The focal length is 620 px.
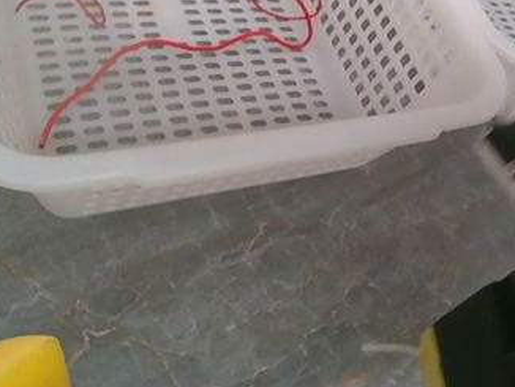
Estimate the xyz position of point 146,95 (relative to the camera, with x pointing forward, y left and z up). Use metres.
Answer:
(0.373, 0.065, 0.058)

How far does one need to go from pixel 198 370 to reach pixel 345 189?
5.48 inches

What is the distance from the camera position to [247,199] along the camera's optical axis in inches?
14.26

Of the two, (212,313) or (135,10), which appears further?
(135,10)

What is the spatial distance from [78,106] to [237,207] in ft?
0.345

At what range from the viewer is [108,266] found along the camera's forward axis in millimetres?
324

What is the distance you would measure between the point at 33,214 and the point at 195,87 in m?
0.119

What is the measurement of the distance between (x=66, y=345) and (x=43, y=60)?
0.534ft

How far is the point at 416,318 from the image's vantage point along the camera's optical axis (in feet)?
1.149

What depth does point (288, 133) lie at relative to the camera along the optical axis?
0.258 m

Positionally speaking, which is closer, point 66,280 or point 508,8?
point 66,280

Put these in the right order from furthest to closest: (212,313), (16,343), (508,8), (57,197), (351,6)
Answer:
(508,8) > (351,6) > (212,313) > (57,197) > (16,343)

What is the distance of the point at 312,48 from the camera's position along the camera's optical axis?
42.6 cm

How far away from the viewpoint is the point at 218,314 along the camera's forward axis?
0.325 meters

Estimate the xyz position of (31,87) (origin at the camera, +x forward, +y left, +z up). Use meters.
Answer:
(0.355, 0.124, 0.059)

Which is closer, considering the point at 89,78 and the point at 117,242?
the point at 117,242

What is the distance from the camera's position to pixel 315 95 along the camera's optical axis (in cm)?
40.7

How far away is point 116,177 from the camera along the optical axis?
9.08 inches

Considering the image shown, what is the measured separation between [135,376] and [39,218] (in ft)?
0.303

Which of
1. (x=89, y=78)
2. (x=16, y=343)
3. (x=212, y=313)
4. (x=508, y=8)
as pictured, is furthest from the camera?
(x=508, y=8)

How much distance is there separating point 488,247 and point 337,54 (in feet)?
0.532

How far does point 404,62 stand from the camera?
367 millimetres

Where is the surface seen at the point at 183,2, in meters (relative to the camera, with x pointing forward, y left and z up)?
(0.419, 0.049, 0.130)
